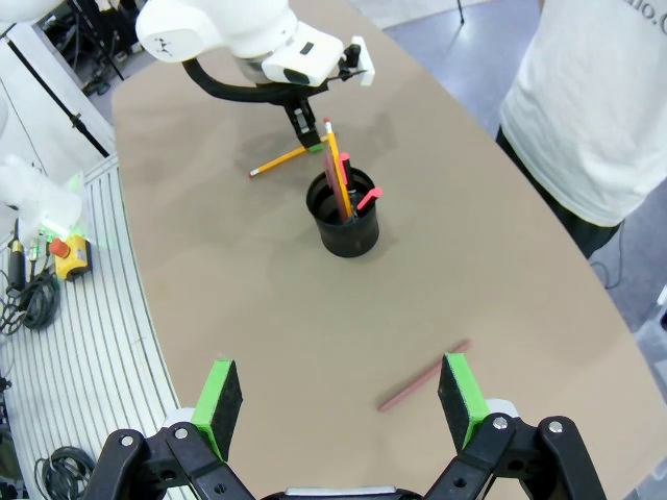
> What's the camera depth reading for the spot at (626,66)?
approx. 35.3 cm
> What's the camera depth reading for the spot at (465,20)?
approx. 203.0 cm
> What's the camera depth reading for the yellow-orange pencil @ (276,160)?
approx. 58.8 cm
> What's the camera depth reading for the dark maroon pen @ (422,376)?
approx. 44.1 cm
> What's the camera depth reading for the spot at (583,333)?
approx. 42.6 cm
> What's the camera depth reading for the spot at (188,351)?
approx. 50.0 cm
